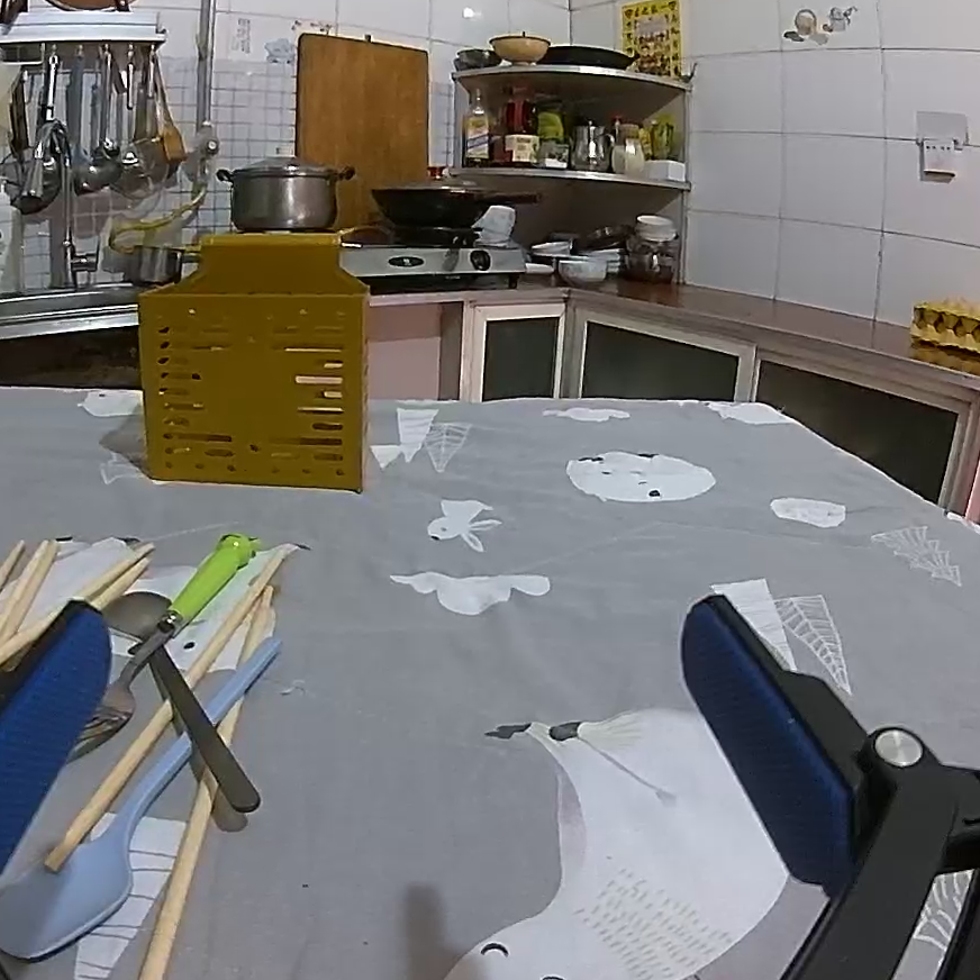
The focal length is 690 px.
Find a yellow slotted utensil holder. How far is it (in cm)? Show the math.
Position in the image: (256, 381)
Edge pixels: (140, 360), (367, 363)
Span in pixels = √((367 − 140)² + (363 − 360)²) = 227 px
True span ≈ 15.4 cm
Depth = focal length × true span ÷ span in pixels = 690 × 15.4 ÷ 227 = 46.8 cm
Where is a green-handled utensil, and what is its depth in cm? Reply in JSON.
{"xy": [211, 583], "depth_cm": 32.2}
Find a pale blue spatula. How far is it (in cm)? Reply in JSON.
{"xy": [121, 842], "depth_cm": 17.1}
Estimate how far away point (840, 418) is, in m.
1.159
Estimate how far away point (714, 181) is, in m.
1.880
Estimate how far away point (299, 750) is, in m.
0.224
